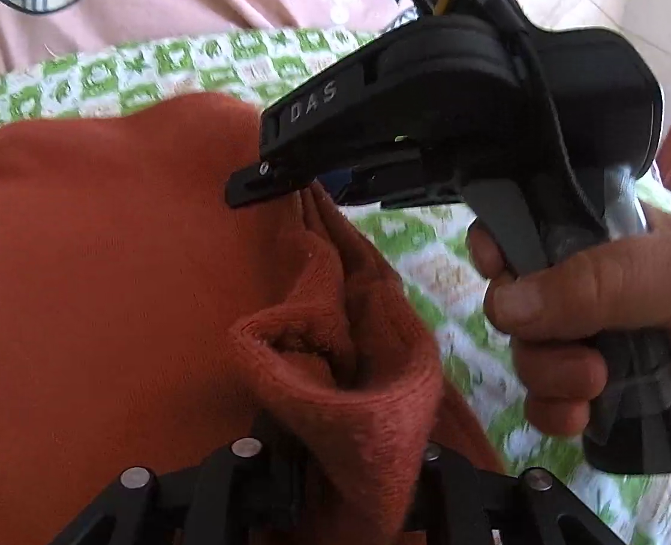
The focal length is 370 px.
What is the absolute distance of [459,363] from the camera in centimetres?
16.2

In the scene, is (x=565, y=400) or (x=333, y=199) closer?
(x=565, y=400)

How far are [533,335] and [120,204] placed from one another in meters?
0.198

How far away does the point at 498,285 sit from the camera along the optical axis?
10.3 cm

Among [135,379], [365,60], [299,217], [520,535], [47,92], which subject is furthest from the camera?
[47,92]

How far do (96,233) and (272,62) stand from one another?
0.286 metres

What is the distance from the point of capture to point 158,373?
0.411 feet

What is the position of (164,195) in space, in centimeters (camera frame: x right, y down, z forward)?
(-9.2, -4.2, 18.3)

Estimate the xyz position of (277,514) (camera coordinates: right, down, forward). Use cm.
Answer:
(-1.2, 5.0, 6.4)

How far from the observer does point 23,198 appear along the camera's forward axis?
6.29 inches

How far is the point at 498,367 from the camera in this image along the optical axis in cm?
16.1

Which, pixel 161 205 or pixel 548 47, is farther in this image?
pixel 161 205

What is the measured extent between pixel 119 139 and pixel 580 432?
280 millimetres

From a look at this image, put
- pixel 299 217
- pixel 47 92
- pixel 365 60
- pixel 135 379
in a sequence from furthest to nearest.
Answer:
pixel 47 92
pixel 299 217
pixel 135 379
pixel 365 60

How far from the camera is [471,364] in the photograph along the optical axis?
162 mm

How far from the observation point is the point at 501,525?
2.41 inches

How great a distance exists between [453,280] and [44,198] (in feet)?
0.802

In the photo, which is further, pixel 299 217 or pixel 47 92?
pixel 47 92

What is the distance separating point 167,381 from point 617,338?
153 millimetres

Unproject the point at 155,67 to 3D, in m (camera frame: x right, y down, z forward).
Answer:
(-0.181, -0.208, 0.300)

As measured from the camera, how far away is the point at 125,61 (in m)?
0.285

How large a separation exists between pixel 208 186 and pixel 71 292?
91mm

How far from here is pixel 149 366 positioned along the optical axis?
126 mm
